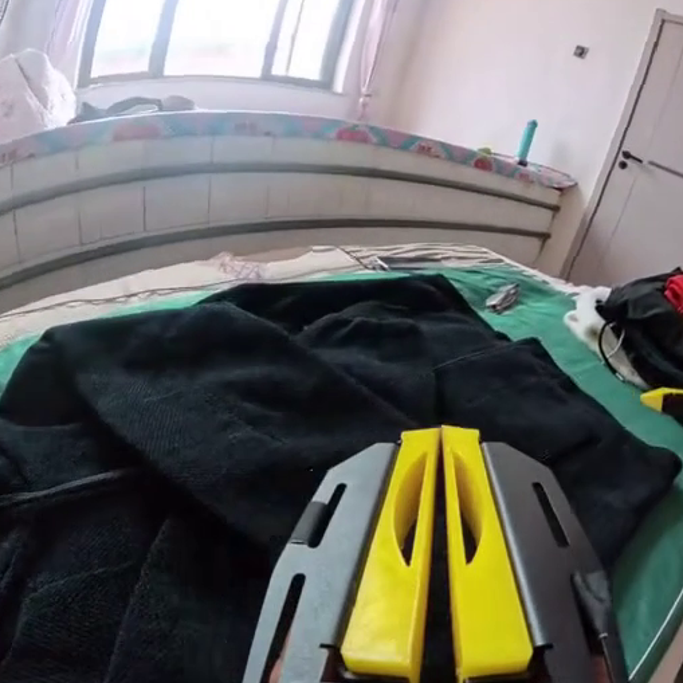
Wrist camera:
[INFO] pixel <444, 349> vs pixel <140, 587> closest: Pixel <140, 587>.
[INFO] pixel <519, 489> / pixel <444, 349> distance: 421 mm.
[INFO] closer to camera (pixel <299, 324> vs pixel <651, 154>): Pixel <299, 324>.
